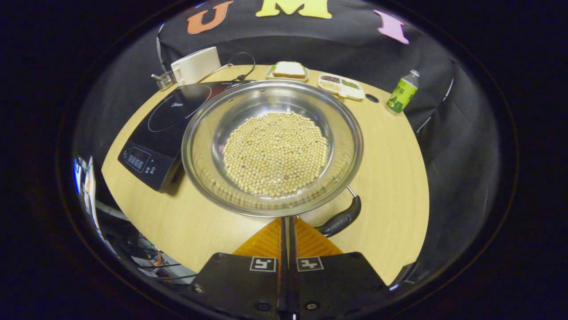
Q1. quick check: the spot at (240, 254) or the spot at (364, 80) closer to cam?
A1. spot at (240, 254)

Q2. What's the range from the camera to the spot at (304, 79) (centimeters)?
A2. 39.1

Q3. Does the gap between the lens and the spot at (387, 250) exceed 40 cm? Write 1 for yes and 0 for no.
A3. 0

